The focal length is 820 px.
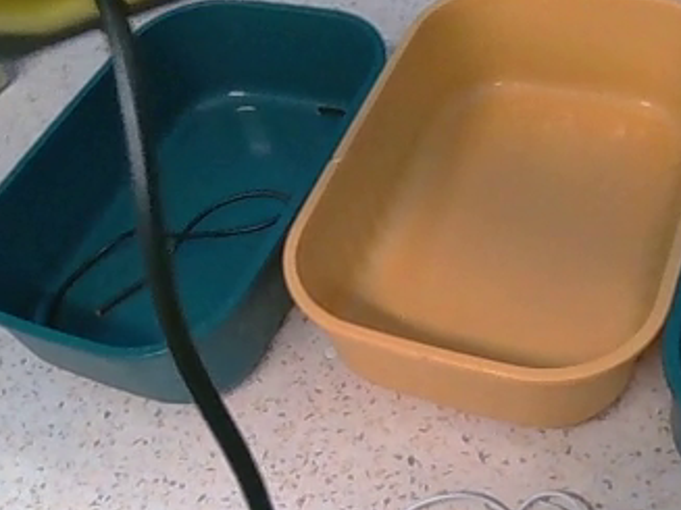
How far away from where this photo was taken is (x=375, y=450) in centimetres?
36.3

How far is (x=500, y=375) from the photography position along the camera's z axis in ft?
0.991

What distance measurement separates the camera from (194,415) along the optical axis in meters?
0.394

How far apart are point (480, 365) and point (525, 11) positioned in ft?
0.784

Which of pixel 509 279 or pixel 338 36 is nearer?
pixel 509 279

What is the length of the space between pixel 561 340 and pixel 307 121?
0.219m

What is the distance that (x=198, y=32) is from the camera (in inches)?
20.16

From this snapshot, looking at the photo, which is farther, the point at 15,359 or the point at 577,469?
the point at 15,359

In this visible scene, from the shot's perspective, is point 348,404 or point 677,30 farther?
point 677,30

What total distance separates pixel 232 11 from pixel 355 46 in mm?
83

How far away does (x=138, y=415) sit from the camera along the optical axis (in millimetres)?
400

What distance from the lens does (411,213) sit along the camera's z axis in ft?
1.462

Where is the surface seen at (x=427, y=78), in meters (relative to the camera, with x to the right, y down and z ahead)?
(0.049, -0.098, 0.467)

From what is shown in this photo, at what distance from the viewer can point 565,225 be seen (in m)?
0.422

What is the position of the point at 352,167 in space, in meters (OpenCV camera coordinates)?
(0.006, -0.042, 0.406)

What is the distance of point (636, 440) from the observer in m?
0.343

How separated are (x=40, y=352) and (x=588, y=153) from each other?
30.6 cm
